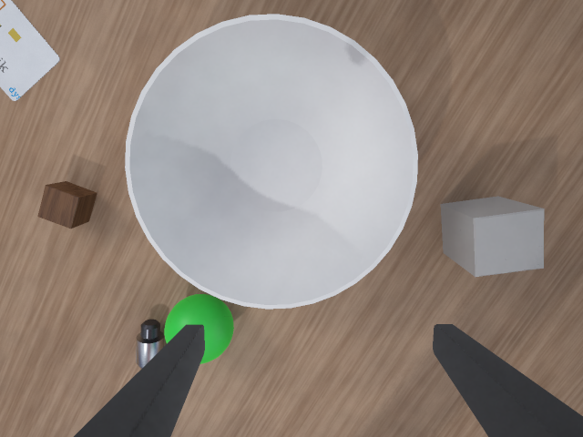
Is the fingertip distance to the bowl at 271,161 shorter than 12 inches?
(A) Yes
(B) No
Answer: A
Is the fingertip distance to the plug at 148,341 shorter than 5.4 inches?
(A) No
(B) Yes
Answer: A
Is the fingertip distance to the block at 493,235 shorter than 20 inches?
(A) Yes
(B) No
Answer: A
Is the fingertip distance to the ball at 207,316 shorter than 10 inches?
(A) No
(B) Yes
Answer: B
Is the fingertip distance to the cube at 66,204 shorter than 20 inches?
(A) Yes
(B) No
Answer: A
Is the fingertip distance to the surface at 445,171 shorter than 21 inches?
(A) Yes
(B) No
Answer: A
